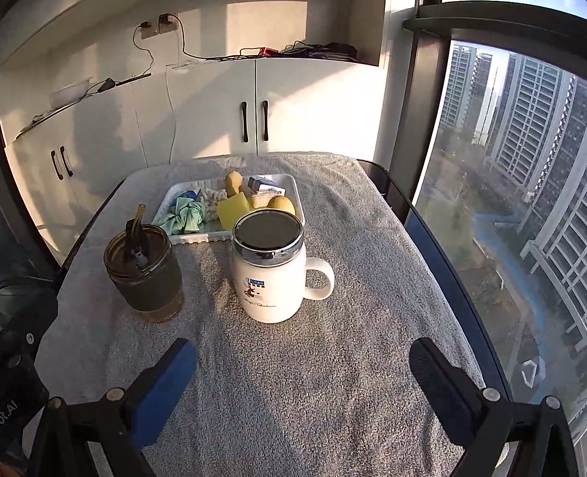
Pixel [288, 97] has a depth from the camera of 69 centimetres.
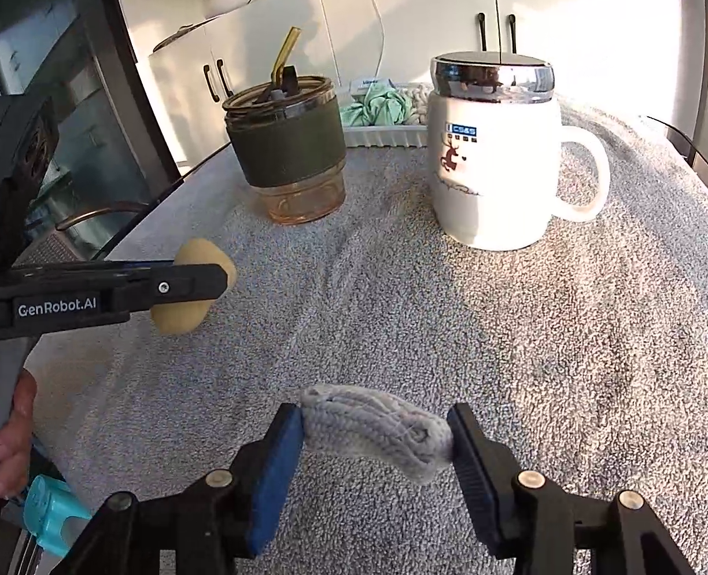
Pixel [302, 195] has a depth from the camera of 27 centimetres.
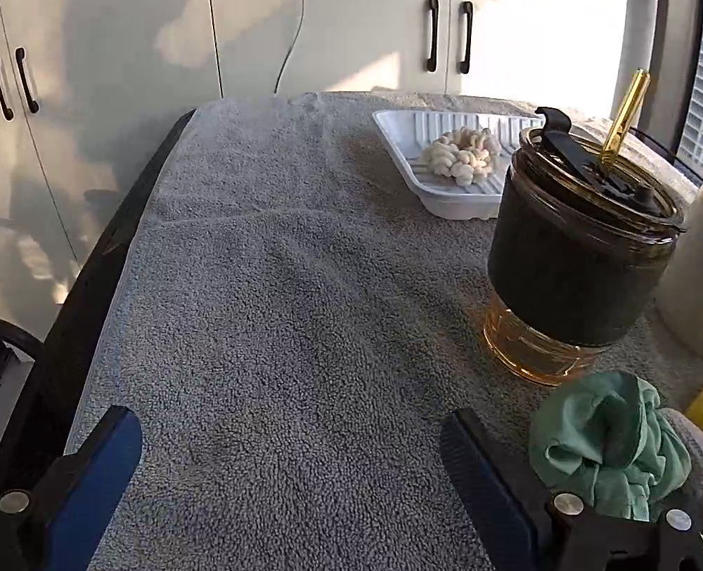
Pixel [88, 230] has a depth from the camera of 78 centimetres.
